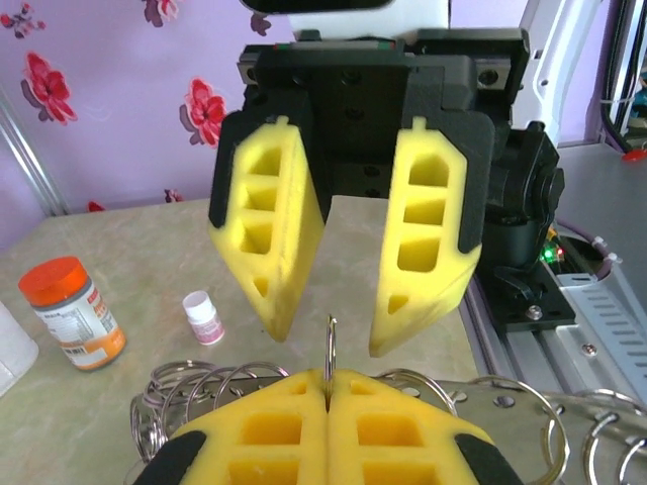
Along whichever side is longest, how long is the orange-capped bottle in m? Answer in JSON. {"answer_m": 0.114}
